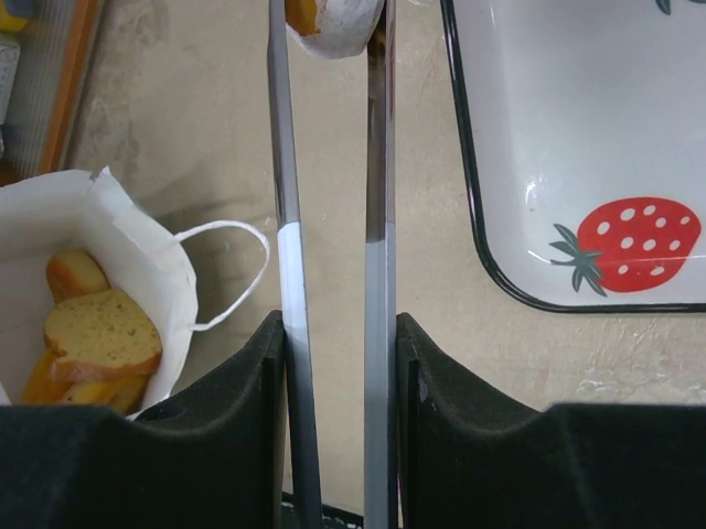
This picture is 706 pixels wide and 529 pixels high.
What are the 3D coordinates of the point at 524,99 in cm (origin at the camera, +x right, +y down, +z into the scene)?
(8.8, -8.4, 24.4)

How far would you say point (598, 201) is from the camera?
23.4cm

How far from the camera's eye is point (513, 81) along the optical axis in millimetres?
245

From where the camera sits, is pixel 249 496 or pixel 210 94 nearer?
pixel 249 496

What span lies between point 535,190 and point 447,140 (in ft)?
0.192

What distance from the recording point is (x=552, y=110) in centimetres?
23.8

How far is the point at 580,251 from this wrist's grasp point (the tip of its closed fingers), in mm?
153

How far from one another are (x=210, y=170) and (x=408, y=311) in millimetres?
208

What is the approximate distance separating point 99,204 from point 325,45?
1.189 feet

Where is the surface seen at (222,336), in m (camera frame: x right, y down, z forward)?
(-0.119, 0.066, 0.433)

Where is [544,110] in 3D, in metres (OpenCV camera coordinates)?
(0.096, -0.077, 0.240)

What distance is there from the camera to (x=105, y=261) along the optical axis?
521 mm

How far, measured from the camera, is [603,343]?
0.248m

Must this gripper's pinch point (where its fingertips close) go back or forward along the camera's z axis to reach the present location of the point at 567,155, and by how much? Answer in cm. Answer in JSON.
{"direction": "forward", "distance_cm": 8.9}

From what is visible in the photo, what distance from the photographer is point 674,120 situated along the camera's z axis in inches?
8.29

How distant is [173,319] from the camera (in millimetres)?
436

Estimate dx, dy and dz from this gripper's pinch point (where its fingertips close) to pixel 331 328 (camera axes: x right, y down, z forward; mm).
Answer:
(-13, 30, 205)

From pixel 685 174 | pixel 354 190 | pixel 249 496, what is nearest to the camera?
pixel 249 496

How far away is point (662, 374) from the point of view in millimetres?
235

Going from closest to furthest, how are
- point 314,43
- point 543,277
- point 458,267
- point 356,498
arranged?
1. point 314,43
2. point 543,277
3. point 458,267
4. point 356,498

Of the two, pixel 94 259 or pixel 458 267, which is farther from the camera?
pixel 94 259

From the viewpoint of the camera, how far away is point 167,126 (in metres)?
0.417

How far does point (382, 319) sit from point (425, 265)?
0.589 ft

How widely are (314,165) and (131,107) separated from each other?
0.224 metres

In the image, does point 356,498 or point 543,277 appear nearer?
point 543,277

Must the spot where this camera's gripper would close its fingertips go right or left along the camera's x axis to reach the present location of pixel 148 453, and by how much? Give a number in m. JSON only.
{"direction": "left", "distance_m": 0.017}

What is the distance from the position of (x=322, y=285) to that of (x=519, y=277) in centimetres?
14.7
